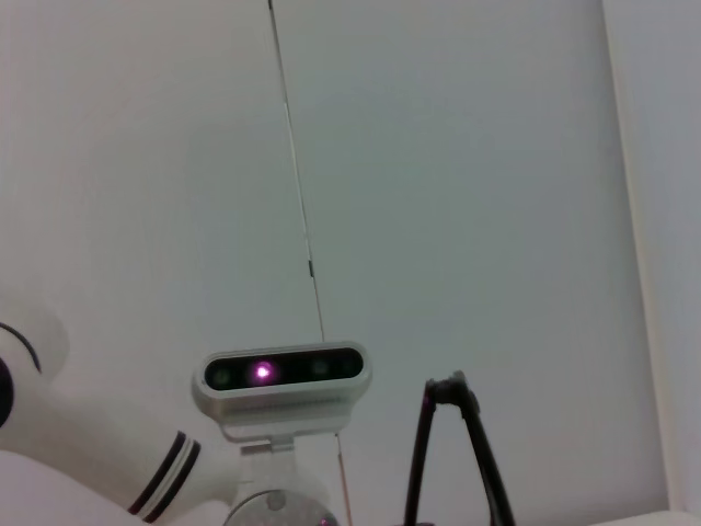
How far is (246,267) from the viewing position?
0.745 m

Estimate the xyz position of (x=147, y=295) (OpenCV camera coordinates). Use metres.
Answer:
(-0.231, 0.034, 0.732)

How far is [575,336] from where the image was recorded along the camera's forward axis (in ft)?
2.605

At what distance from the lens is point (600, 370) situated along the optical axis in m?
0.797

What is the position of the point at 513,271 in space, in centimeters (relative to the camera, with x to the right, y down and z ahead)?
(18.3, 0.8, 78.5)

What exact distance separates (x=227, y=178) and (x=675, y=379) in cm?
54.8

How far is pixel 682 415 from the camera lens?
0.741 m

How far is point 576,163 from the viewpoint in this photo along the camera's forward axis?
0.795 m

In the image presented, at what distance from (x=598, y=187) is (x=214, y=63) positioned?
1.538 ft

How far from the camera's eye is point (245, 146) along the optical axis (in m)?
0.742

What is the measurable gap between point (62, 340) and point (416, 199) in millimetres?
419

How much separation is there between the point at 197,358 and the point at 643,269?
52.5cm

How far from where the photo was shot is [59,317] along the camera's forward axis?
2.359 ft

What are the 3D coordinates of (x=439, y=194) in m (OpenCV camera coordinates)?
(0.096, -0.082, 0.773)

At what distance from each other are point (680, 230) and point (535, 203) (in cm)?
15.8

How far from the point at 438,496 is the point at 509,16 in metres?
0.568

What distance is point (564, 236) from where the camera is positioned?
79.2 cm

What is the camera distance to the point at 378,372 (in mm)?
768
